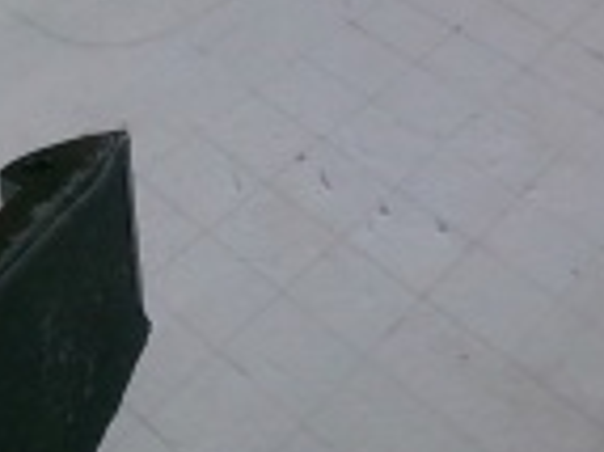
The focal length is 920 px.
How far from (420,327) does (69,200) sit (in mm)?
122

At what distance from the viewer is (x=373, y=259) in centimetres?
20.8

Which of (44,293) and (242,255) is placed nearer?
(44,293)

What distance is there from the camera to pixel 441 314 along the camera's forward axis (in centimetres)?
19.9

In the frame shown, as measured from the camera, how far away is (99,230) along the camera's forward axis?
0.091 meters

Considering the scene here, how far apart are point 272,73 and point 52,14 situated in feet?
0.213

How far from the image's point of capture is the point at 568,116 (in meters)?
0.237

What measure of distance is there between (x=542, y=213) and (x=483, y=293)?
0.029 meters

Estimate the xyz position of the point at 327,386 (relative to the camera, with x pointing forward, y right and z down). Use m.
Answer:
(0.189, 0.006, 0.032)

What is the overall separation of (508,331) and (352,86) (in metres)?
0.081

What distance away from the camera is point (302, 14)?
259mm

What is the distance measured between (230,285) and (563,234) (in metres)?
0.078

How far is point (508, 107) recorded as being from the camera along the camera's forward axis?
0.783ft

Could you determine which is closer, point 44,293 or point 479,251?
point 44,293

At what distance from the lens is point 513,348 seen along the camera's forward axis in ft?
0.638

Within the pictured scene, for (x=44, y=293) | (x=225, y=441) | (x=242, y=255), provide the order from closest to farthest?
(x=44, y=293) < (x=225, y=441) < (x=242, y=255)

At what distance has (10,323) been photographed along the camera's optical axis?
0.075m

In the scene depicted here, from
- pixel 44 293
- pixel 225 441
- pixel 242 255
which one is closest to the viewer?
pixel 44 293

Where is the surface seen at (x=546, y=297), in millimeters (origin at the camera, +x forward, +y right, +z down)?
(202, 55, 16)

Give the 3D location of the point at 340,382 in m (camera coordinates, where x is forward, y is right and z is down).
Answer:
(0.189, 0.008, 0.031)

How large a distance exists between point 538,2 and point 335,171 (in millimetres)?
92

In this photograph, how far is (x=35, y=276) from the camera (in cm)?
7.9

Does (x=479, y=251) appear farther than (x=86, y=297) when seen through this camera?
Yes
